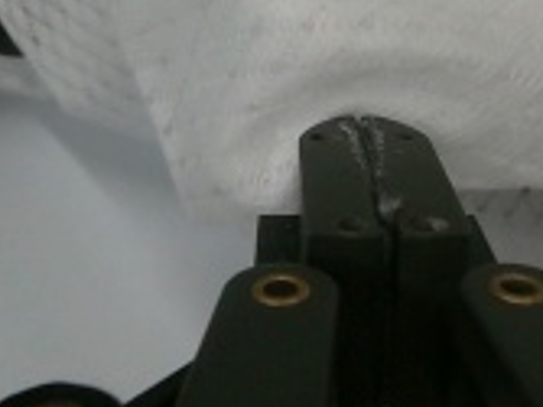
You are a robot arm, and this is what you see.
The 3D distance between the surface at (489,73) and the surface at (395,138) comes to 0.029m.
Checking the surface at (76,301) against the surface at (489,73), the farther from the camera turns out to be the surface at (76,301).
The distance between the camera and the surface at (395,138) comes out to 0.105m.
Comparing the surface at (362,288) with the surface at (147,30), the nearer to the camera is the surface at (362,288).
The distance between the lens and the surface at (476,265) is 0.083m.
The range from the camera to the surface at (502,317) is 0.068m.
